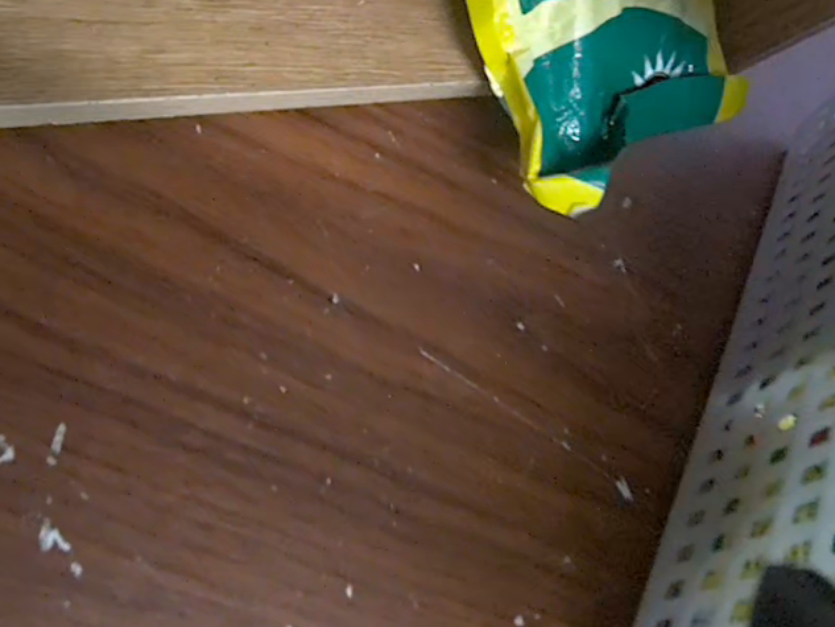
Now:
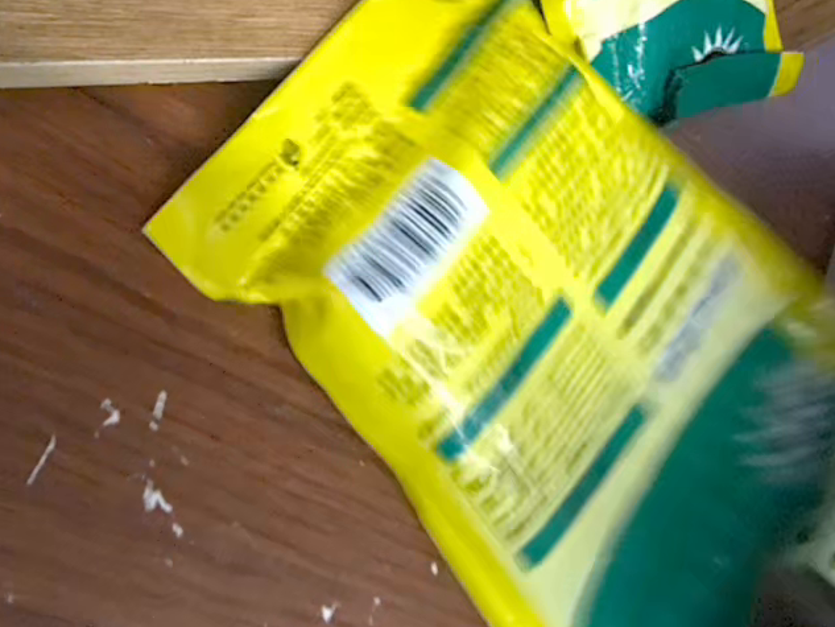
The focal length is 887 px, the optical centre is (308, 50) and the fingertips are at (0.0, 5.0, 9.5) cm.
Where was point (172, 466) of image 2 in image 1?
[70, 502]
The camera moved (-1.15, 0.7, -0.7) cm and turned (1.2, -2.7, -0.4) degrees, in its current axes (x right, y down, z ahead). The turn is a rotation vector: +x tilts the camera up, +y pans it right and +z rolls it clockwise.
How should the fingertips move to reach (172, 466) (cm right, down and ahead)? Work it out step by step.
Same point in image 1: (70, 502)
Lens distortion: small
Without the rotation = (70, 502) rotated by (-1.2, 2.7, 0.4) degrees = (109, 519)
Parallax in x = 109 - 172 = -63 px
Pixels from centre = 109 - 308 = -199 px
Depth = (focal length × move right - pixels from centre × move ahead) / parallax = (887 × (-1.15) - (-199) × (-0.7)) / (-63) = (-1020.05 - 139.3) / (-63) = -1159.35 / (-63) = 18.4 cm
Right of the camera ≈ -2.8 cm
Down from the camera ≈ 8.0 cm
From the fingertips = (right, down, depth) - fingertips = (-2.8, 8.0, 18.4) - (0.0, 5.0, 9.5) = (-2.8, 3.0, 8.9) cm
Is that point where the fingertips would close? no
